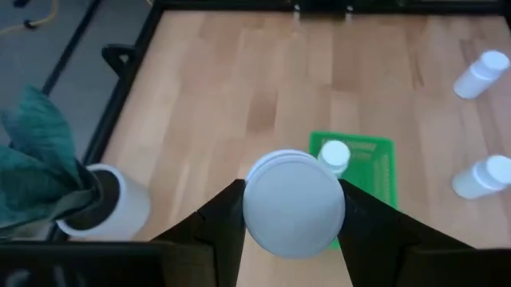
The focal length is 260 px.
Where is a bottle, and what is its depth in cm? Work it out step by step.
Pixel: (483, 72)
Edge pixels: (471, 65), (491, 84)
Size in the image = sqrt((491 - 471)^2 + (84 - 65)^2) = 28 px
True size: about 4.3 cm
Distance = focal length * true size / size in the image = 260 * 4.3 / 28 = 39.9 cm
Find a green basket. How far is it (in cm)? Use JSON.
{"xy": [370, 174], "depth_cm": 38.9}
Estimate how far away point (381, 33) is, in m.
0.51
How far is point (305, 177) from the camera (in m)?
0.09
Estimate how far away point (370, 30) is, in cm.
52.0
